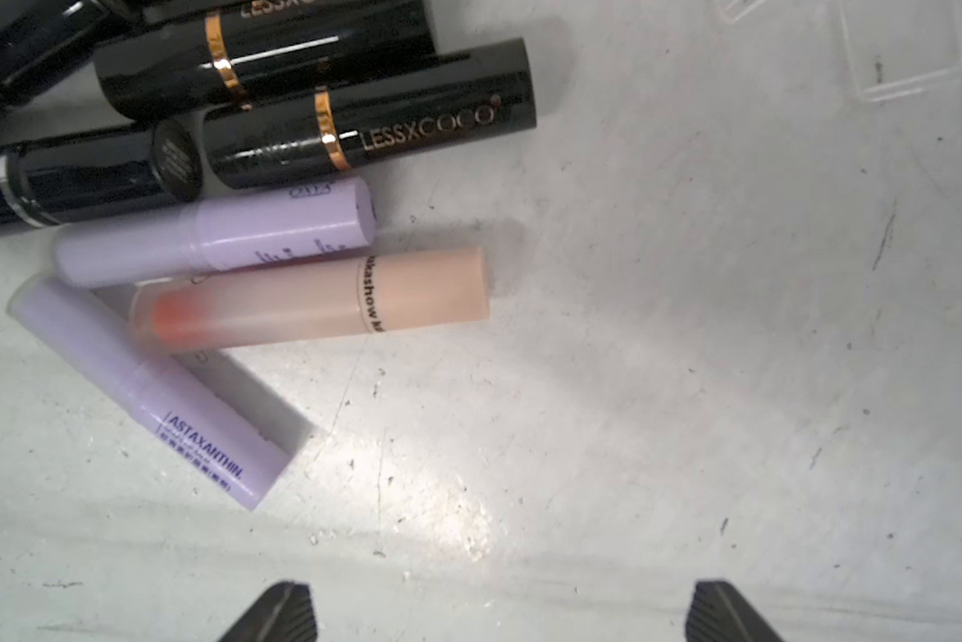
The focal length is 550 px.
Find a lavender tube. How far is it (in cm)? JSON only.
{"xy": [152, 387], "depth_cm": 14.8}
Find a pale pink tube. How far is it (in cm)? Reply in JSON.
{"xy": [366, 295], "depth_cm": 13.9}
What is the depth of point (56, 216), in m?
0.14
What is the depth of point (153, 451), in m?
0.17
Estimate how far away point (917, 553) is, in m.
0.16
